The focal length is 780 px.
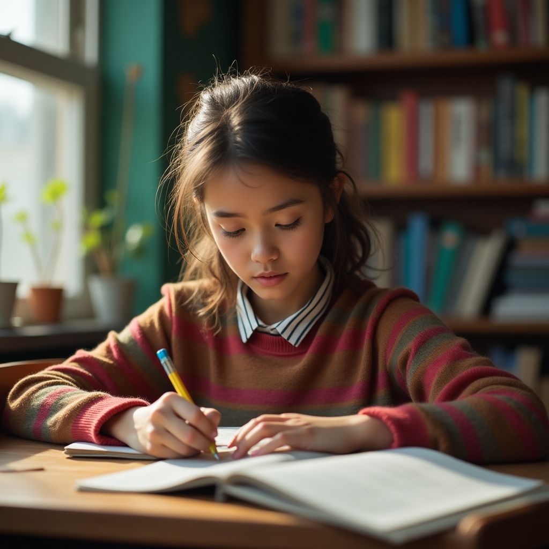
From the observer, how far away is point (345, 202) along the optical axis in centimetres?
142

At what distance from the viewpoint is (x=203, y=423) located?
895mm

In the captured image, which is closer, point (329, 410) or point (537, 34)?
point (329, 410)

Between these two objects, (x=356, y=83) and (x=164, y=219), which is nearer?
(x=164, y=219)

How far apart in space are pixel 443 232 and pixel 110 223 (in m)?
1.09

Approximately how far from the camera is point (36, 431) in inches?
42.7

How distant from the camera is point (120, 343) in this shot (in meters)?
1.33

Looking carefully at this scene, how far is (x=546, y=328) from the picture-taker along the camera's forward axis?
95.5 inches

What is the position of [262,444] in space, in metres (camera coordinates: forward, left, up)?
(0.86, 0.01, -0.19)

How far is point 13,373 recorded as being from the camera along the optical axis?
1.23m

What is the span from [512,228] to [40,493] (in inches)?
80.3

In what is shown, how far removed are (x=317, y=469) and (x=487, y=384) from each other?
0.38 m

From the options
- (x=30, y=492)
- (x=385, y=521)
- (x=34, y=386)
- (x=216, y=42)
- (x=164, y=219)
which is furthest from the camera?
(x=216, y=42)

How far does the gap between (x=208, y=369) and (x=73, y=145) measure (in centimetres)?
111

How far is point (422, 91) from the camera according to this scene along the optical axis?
281 centimetres

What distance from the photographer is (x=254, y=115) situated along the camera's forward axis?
3.92 feet

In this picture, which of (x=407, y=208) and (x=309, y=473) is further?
(x=407, y=208)

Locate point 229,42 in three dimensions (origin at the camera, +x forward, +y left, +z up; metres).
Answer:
(2.73, 0.16, 0.81)

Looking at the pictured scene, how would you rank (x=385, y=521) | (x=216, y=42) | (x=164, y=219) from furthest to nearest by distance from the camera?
(x=216, y=42)
(x=164, y=219)
(x=385, y=521)

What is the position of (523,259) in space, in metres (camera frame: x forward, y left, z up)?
(2.48, -0.79, 0.05)

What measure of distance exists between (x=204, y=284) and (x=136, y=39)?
3.62 ft

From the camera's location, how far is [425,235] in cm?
261

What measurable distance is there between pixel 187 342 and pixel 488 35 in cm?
169
